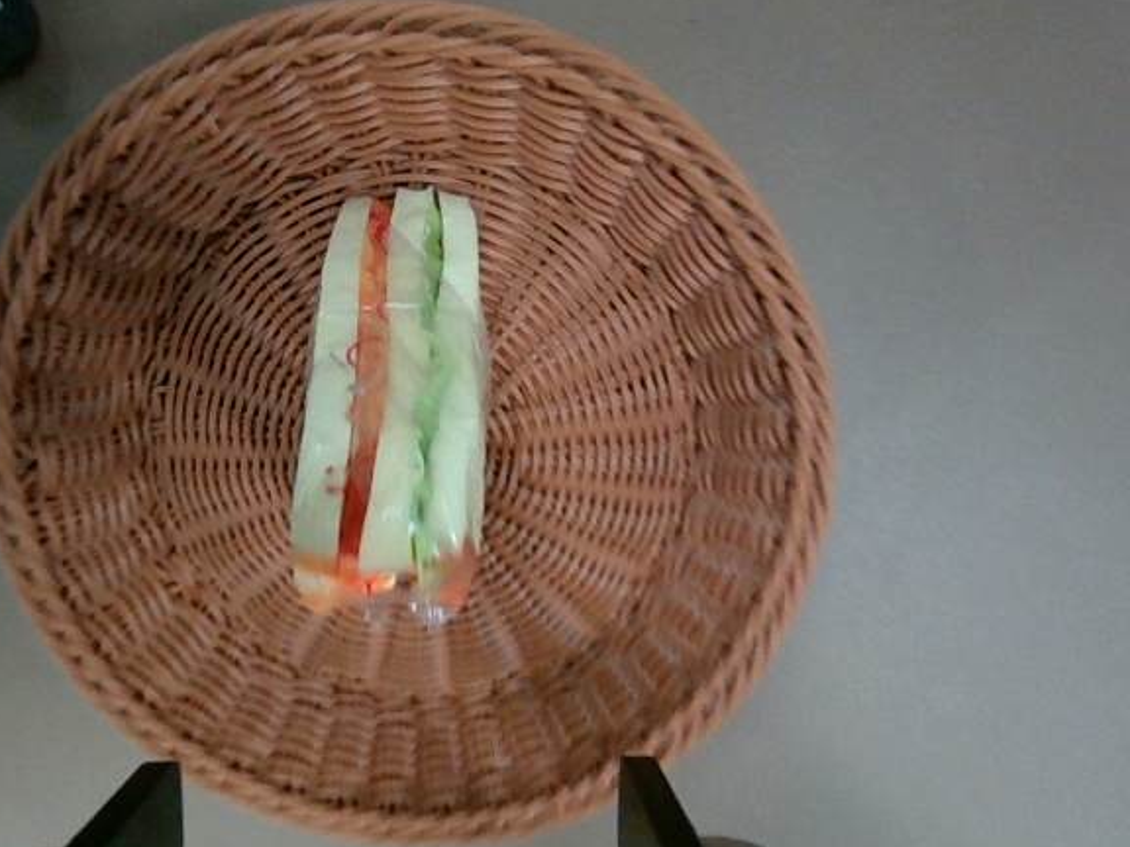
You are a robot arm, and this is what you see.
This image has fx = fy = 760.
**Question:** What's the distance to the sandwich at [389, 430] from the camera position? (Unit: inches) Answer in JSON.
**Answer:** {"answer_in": 9.5}

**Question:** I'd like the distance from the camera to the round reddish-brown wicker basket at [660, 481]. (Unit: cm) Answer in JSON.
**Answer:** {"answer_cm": 30.1}

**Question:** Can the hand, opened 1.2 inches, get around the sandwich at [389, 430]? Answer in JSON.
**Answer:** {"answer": false}

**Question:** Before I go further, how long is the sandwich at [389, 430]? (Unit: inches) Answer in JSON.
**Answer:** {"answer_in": 5.4}

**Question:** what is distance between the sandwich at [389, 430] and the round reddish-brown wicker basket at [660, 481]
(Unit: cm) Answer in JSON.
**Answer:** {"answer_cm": 11.5}

